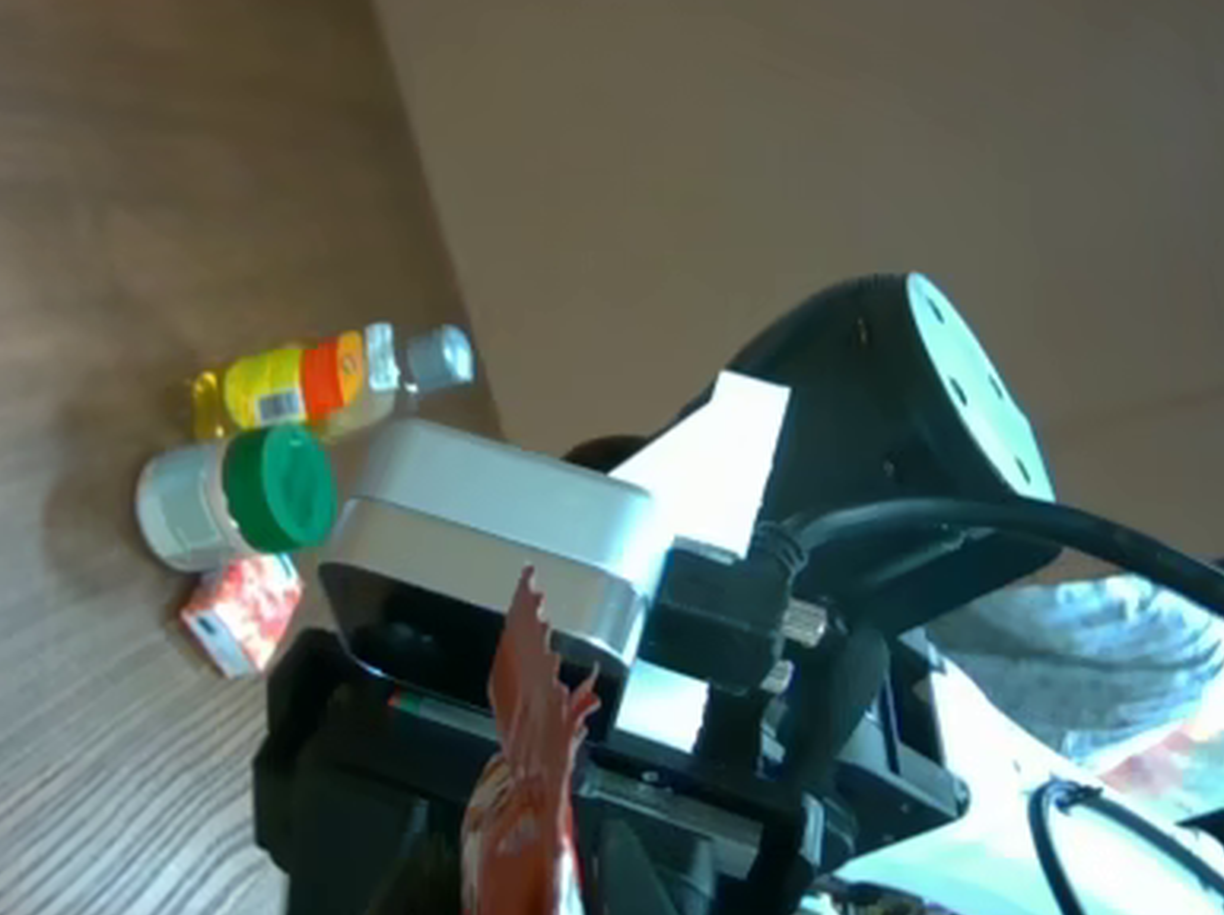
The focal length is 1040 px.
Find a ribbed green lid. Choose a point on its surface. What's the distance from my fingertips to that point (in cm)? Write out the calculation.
Where the fingertips would meet: pixel (513, 881), depth ≈ 9.5 cm
Ribbed green lid: pixel (278, 484), depth ≈ 51.1 cm
Forward = object depth − fingertip depth = 51.1 − 9.5 = 41.6 cm
Right of the fingertips ≈ -12.0 cm
Down from the fingertips ≈ -5.0 cm
Distance = √(forward² + right² + down²) = √(41.6² + (-12.0)² + (-5.0)²) = 43.6 cm
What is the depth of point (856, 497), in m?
0.206
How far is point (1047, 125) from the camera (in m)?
0.803
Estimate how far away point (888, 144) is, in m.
0.836
